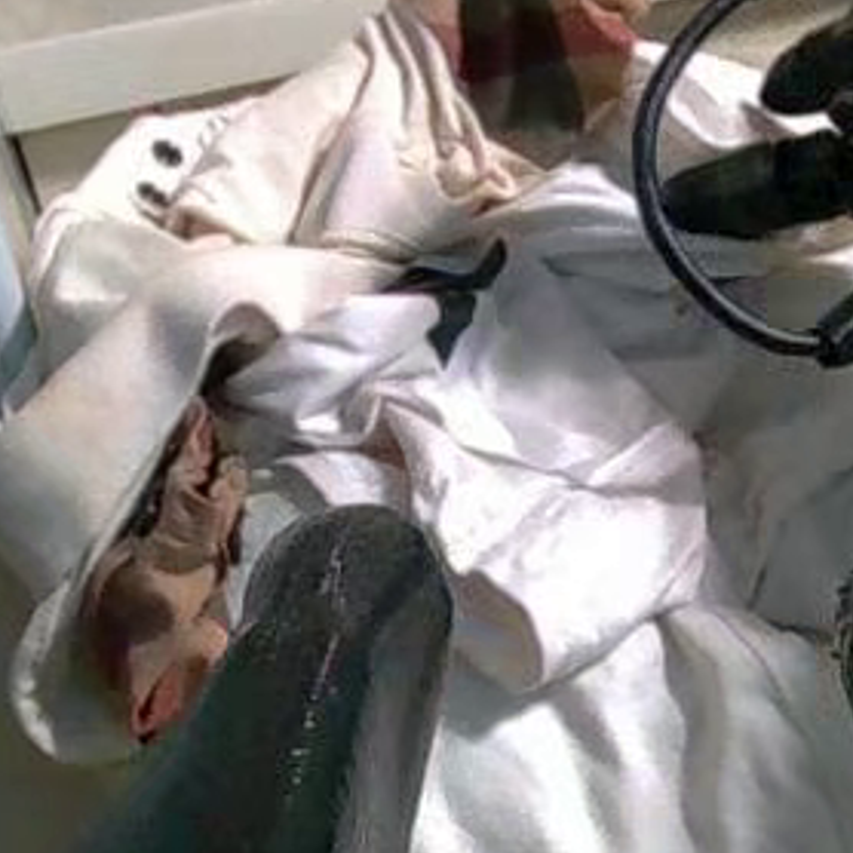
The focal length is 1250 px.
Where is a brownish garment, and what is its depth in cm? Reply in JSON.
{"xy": [148, 621], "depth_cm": 30.1}
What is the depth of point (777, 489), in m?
0.329
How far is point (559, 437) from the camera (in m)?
0.331
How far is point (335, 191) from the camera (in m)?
0.385
